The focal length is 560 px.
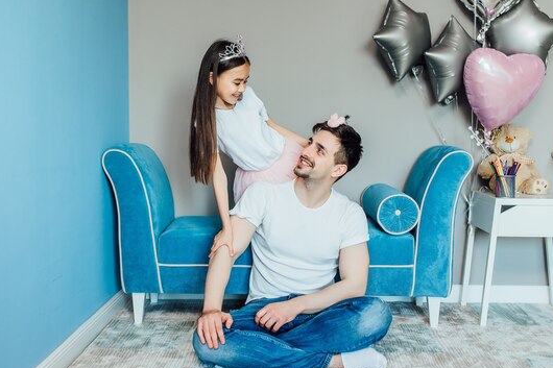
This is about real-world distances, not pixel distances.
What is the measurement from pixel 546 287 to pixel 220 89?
194 cm

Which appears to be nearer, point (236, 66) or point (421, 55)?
point (236, 66)

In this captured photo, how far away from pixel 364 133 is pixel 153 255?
1207mm

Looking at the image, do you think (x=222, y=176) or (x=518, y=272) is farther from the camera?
(x=518, y=272)

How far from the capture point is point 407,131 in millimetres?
2848

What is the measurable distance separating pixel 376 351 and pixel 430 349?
326mm

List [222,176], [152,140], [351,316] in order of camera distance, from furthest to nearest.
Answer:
1. [152,140]
2. [222,176]
3. [351,316]

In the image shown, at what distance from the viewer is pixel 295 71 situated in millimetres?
2835

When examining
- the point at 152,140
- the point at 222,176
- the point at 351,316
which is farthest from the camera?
the point at 152,140

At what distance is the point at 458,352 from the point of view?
2.14 metres

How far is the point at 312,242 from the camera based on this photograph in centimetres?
208

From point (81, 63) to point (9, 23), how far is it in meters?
0.59

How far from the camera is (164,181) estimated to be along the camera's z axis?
2.66 metres

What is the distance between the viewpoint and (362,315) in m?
1.92

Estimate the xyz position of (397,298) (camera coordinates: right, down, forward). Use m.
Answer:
(0.61, 0.58, 2.85)

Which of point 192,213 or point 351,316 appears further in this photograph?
point 192,213

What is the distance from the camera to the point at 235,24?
282 centimetres

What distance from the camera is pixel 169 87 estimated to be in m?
2.85

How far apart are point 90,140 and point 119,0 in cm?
82

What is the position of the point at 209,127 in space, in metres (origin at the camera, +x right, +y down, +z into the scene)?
(-0.26, -0.22, 2.21)

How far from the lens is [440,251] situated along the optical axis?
94.4 inches

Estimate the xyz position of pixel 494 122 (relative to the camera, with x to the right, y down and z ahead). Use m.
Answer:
(1.01, -0.28, 2.61)

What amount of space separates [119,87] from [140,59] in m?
0.23
